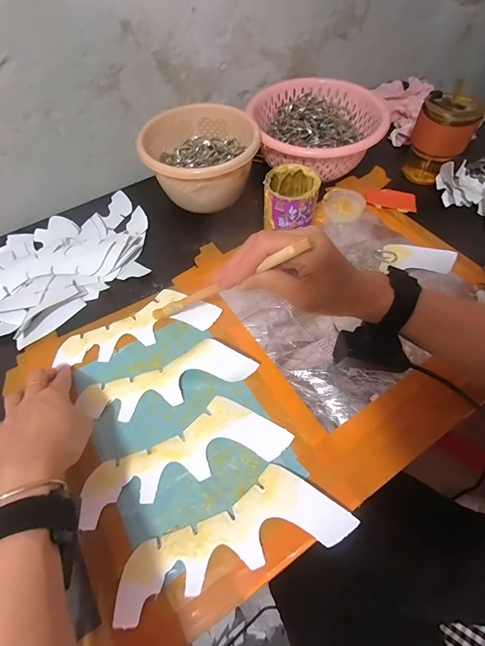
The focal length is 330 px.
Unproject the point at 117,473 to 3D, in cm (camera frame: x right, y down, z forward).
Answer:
(-12.7, 15.2, 33.3)

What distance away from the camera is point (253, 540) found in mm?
295

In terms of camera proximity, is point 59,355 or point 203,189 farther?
point 203,189

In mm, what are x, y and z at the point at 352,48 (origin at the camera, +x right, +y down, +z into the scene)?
(197, -493, 588)

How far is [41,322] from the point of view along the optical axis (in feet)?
1.434

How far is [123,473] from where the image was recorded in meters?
0.333

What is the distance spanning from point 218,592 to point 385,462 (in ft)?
0.651

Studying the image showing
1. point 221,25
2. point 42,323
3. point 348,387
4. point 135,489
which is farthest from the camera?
point 221,25

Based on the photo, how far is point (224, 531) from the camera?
30.1 cm

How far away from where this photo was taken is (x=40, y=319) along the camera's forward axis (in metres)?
0.441

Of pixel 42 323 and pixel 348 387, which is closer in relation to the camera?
pixel 348 387

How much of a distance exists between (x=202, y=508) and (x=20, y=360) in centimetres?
28.7

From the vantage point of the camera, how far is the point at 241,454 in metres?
0.342

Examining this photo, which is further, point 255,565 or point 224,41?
point 224,41

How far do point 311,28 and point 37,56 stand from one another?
42.4 cm

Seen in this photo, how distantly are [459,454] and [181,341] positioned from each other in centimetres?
83.1

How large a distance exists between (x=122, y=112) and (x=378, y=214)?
421 mm

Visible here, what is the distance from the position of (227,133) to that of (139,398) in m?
0.440

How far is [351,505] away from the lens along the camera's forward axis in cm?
31.6

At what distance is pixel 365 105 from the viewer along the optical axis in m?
0.565

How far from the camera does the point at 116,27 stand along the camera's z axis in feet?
1.391

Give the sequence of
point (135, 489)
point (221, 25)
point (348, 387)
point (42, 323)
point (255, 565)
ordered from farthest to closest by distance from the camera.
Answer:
point (221, 25) > point (42, 323) > point (348, 387) > point (135, 489) > point (255, 565)

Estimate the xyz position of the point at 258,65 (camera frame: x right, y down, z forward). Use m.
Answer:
(0.027, -0.430, 0.548)
